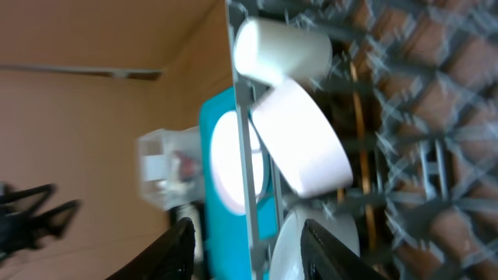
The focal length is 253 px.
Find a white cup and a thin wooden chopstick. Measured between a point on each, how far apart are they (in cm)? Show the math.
White cup: at (281, 50), depth ≈ 24.6 cm
Thin wooden chopstick: at (361, 156), depth ≈ 25.0 cm
Difference in the image plane ≈ 13.1 cm
Depth difference = 25.0 - 24.6 = 0.4 cm
Total distance = sqrt(difference in the image plane^2 + depth difference^2) = sqrt(13.1^2 + 0.4^2) = 13.1 cm
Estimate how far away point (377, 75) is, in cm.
24.9
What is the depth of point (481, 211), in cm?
18.3
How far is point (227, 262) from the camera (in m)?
0.54
